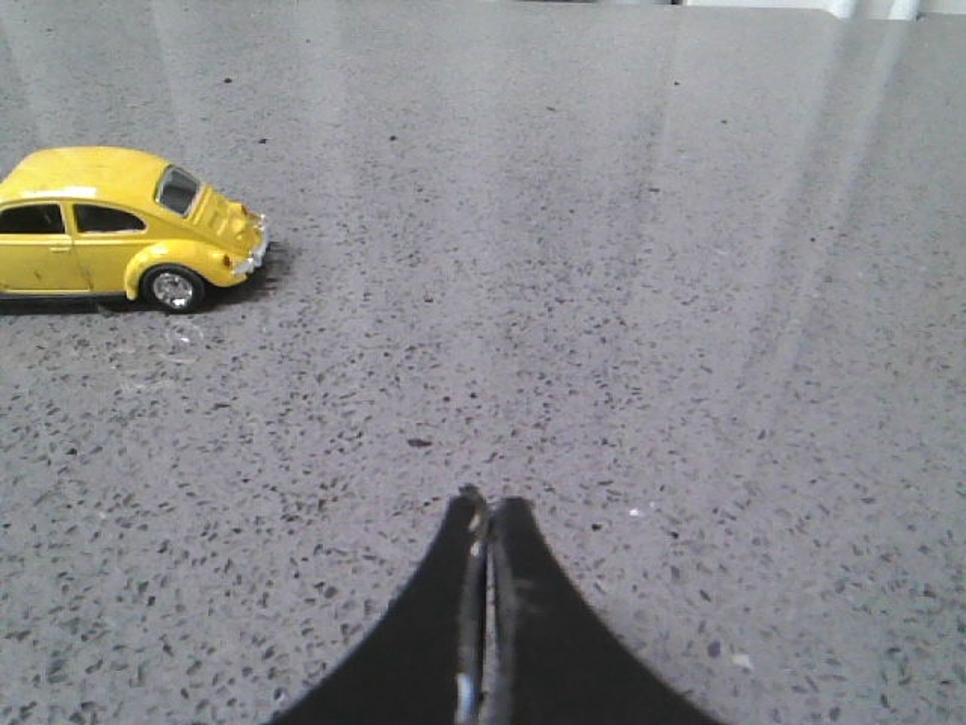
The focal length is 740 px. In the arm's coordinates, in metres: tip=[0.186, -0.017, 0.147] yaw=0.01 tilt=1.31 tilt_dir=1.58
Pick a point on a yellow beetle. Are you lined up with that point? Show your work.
Yellow beetle: pixel (123, 224)
Spot straight below the gripper: (492, 688)
Error right in the image: about -0.108 m
Error up in the image: about 0.128 m
Image right, in the arm's axes = (cos(yaw), sin(yaw)) = (cos(0.01), sin(0.01)) = (1.000, 0.010)
Image up, in the arm's axes = (-sin(yaw), cos(yaw)) = (-0.010, 1.000)
Move = error right * image right + error up * image up = -0.108 * (1.000, 0.010) + 0.128 * (-0.010, 1.000) = (-0.109, 0.127) m
Target = tip + move = (0.186, -0.017) + (-0.109, 0.127) = (0.077, 0.110) m
Distance to move = sqrt((-0.109)^2 + 0.127^2) = 0.167 m
Lined up (within 0.02 m)? 0.167 >= 0.02, so no
